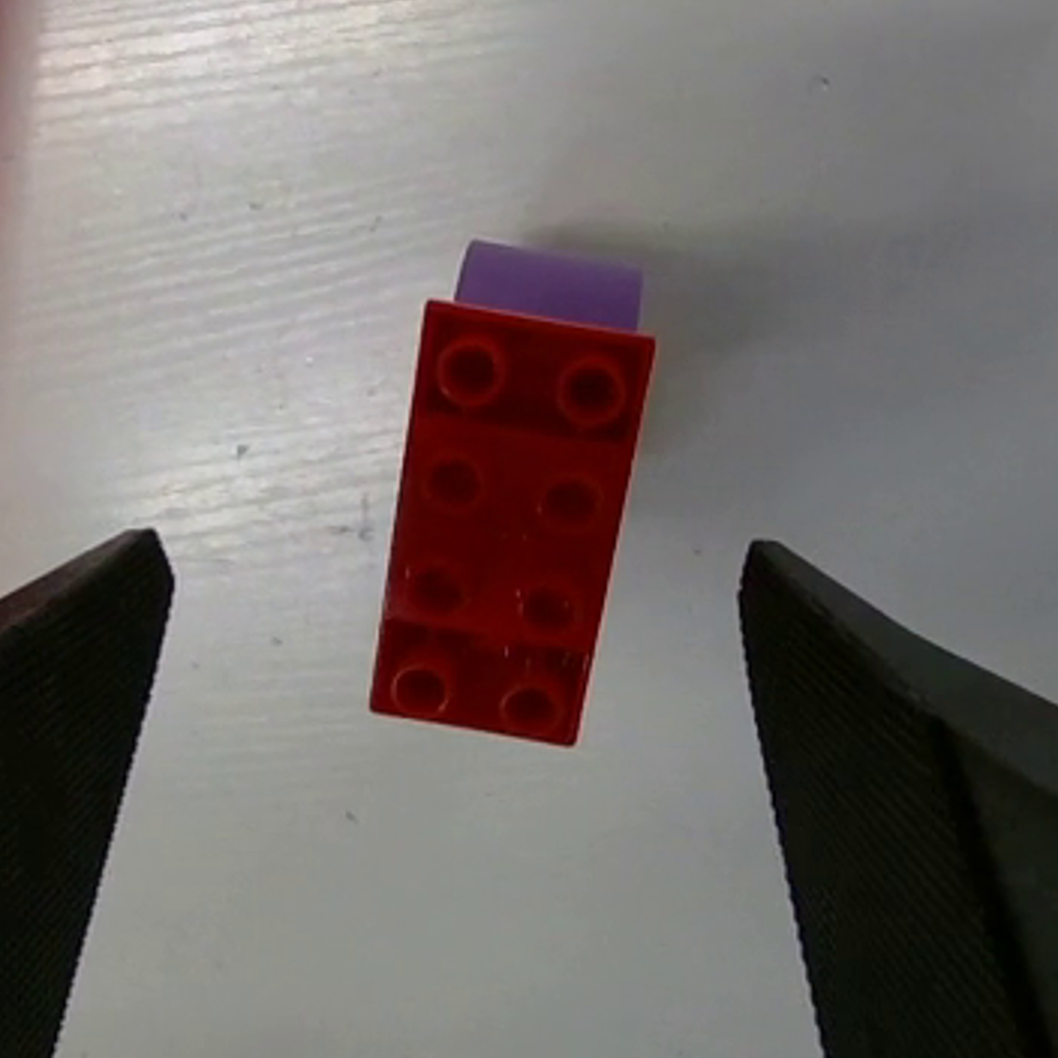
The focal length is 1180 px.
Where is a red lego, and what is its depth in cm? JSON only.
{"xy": [530, 404], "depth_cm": 15.8}
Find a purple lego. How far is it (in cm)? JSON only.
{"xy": [503, 278], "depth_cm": 19.5}
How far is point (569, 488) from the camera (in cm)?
16.0
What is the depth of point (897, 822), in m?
0.093
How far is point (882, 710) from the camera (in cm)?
9.6
